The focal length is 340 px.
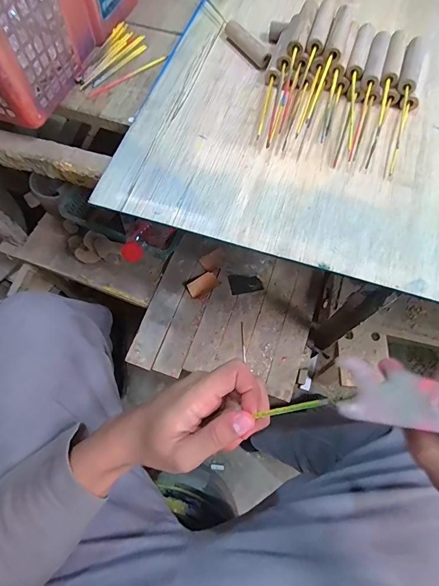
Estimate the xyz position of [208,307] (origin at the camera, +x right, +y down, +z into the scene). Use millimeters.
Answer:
(-21, 28, 658)

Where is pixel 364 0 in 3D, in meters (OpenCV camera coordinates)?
(0.207, -0.415, 0.477)

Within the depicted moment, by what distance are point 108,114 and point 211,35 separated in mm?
181

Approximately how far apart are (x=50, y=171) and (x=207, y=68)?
237 millimetres

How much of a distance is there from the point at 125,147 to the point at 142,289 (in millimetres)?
333

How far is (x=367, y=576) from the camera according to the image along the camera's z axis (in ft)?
1.17

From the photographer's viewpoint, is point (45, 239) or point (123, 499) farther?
point (45, 239)

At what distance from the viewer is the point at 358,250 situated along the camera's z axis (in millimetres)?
326

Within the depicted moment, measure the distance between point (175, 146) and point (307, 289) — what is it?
0.41 m

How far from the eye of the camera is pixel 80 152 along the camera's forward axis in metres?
0.41

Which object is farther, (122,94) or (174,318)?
(174,318)

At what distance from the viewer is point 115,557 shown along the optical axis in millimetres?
349

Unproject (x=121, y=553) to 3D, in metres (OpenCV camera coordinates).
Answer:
(-0.103, 0.273, 0.352)

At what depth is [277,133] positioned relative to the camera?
377 mm

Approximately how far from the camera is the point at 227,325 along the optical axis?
2.129ft

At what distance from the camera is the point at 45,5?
0.34 m

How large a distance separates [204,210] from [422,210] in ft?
0.73

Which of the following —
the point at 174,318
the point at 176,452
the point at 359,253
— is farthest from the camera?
the point at 174,318

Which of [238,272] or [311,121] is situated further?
[238,272]

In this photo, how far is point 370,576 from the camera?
0.36 m

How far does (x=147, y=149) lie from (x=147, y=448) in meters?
0.30

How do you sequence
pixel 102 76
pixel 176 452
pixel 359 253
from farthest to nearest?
pixel 102 76, pixel 359 253, pixel 176 452

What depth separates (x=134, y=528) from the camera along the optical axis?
0.39m
